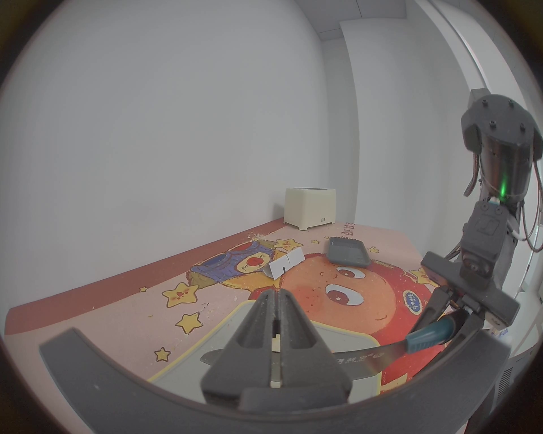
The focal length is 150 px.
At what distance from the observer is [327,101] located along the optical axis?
129.3 centimetres

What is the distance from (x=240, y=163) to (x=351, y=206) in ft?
4.010

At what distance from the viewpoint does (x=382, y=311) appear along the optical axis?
169mm

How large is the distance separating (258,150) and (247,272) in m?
0.459

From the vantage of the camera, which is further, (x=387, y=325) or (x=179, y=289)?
(x=179, y=289)

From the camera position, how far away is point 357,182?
1.199 meters

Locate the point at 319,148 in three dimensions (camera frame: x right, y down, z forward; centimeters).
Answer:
(40.2, -57.4, 114.0)

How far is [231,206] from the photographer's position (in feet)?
1.589

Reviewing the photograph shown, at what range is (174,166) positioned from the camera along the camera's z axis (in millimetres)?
311

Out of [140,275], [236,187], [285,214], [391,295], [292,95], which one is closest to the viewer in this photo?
[391,295]

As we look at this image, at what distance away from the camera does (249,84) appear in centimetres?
44.5

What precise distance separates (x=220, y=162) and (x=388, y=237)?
66.0 cm

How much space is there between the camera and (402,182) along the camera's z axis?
3.251 ft

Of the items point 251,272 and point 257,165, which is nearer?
point 251,272

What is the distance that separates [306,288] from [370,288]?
0.409 ft

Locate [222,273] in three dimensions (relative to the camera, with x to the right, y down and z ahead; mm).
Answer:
(-100, 117, 283)

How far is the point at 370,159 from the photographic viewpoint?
1089mm
